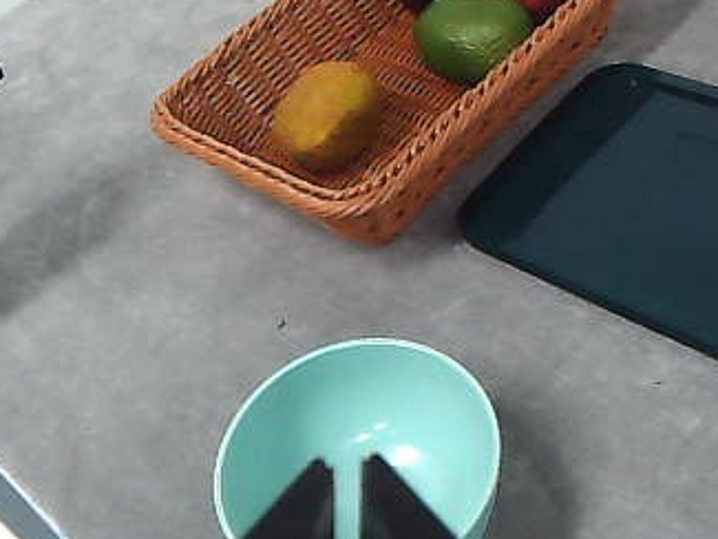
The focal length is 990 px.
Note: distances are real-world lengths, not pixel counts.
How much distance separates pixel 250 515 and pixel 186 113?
288mm

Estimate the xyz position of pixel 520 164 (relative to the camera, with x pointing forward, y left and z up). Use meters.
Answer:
(0.572, -0.093, 0.060)

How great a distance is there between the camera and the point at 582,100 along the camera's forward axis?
0.595 m

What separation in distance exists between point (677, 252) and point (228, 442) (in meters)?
0.243

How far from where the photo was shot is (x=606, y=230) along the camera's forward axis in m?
0.523

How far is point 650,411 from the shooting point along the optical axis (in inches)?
17.72

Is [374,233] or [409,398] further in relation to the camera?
[374,233]

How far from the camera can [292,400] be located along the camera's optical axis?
441 millimetres

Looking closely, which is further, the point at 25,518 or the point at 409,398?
the point at 25,518

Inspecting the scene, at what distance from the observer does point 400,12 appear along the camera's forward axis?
686 millimetres

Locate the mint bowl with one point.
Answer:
[359, 440]

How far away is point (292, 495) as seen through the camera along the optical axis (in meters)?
0.111

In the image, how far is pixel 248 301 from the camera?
0.559 meters

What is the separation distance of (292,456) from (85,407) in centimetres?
15.3

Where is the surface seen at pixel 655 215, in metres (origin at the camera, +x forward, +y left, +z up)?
(0.522, -0.154, 0.028)

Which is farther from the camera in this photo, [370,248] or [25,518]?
[370,248]

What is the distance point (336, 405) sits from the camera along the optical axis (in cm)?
45.0
